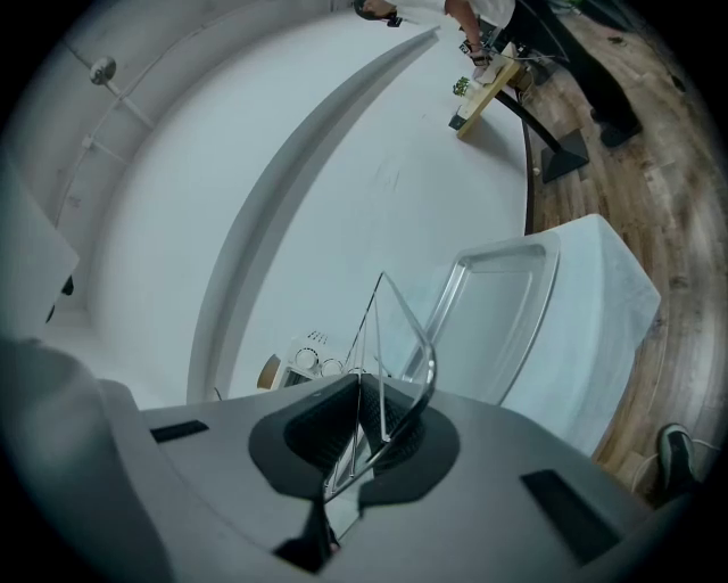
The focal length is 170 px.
<question>i need the depth for the spot at pixel (473, 228)
Report lengths in centimeters.</question>
<answer>Its depth is about 79.2 cm.</answer>
<question>Has the spot at pixel (349, 325) got more than 60 cm of space between it and the camera?</question>
<answer>Yes</answer>
<question>Answer this for the image: the spot at pixel (258, 213) closer to the camera than the spot at pixel (457, 177)?</question>
<answer>Yes</answer>
<question>Need depth of the spot at pixel (220, 312) from the camera. Report lengths in centimeters.</question>
<answer>67.4 cm.</answer>
<question>How far into the scene is the spot at pixel (298, 142), counting from the camera? Report lengths in centimeters.</question>
<answer>It's about 64.7 cm away.</answer>
<question>How far does the spot at pixel (331, 264) lie from the point of view of this shot? Report lengths in centimeters.</question>
<answer>I'd estimate 72.0 cm.</answer>
<question>How much distance lies between the spot at pixel (220, 312) and the spot at pixel (331, 264), point to point? Report lengths in centimeters.</question>
<answer>Around 58.5 cm.</answer>
<question>What's the as-the-crow-flies distance from the spot at pixel (349, 325) to the spot at pixel (258, 213)? Report lengths in centimeters.</question>
<answer>I get 65.5 cm.</answer>
